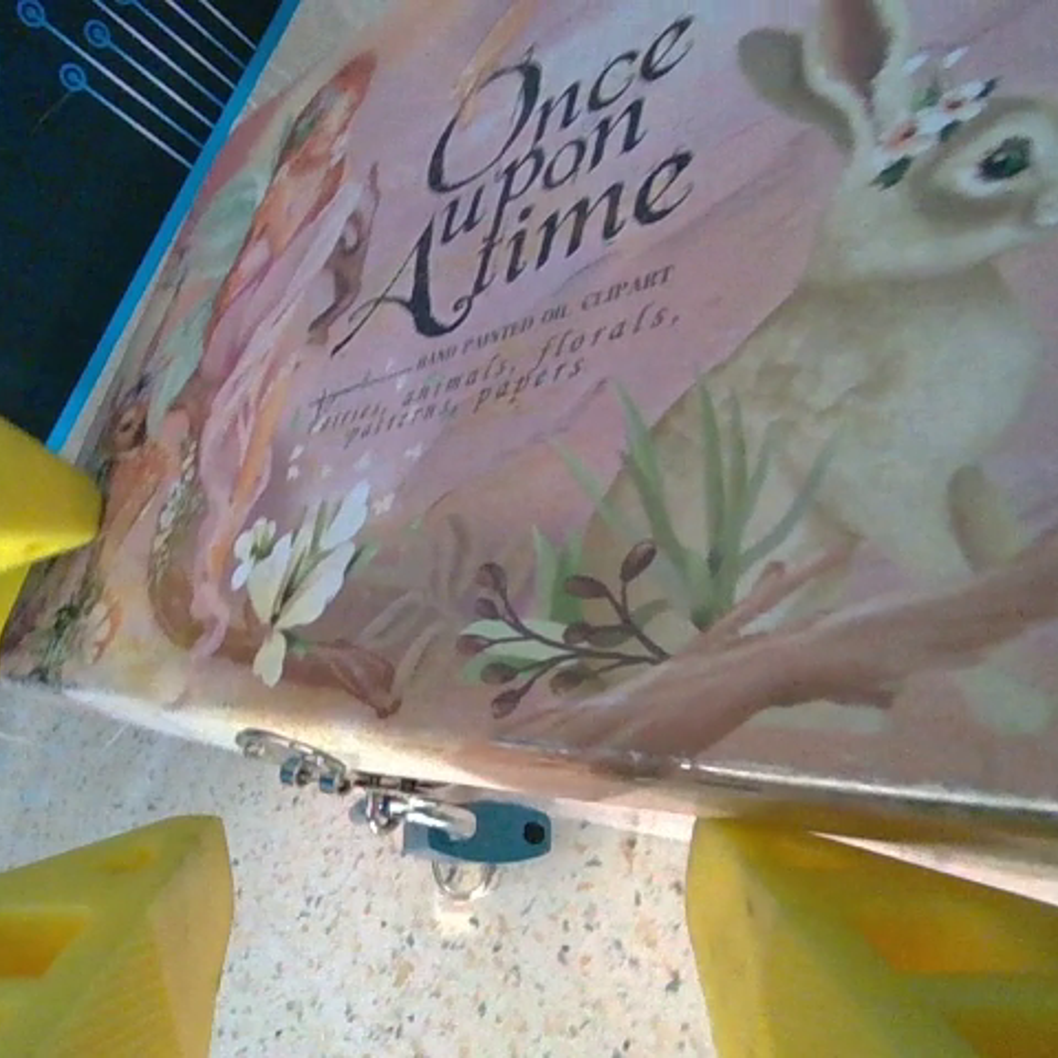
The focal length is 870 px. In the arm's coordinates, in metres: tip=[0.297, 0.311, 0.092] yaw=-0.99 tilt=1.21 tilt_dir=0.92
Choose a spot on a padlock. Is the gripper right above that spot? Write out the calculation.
Padlock: pixel (477, 834)
Where the gripper would land: (456, 858)
Gap right in the image ≈ -0.043 m (measured parallel to the ground, though from here the point appears right of the landing spot)
Gap up in the image ≈ 0.024 m
Image right, in the arm's axes = (cos(yaw), sin(yaw)) = (cos(-0.99), sin(-0.99)) = (0.549, -0.836)
Image up, in the arm's axes = (-sin(yaw), cos(yaw)) = (0.836, 0.549)
Move = gap right × image right + gap up × image up = -0.043 × (0.549, -0.836) + 0.024 × (0.836, 0.549) = (-0.004, 0.049) m
Goal = tip + move = (0.297, 0.311) + (-0.004, 0.049) = (0.293, 0.360) m
Length of the move = √((-0.004)² + 0.049²) = 0.049 m
Lined up (within 0.02 m)? 0.049 ≥ 0.02, so no
